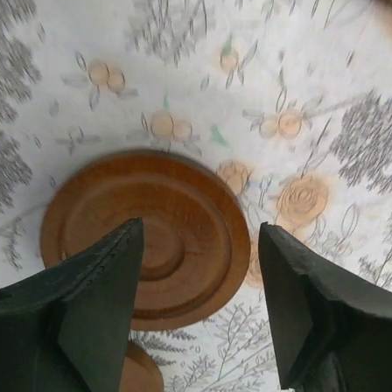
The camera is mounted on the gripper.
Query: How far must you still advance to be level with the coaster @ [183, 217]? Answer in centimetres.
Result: About 3.0 cm.
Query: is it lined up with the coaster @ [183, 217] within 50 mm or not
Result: Yes.
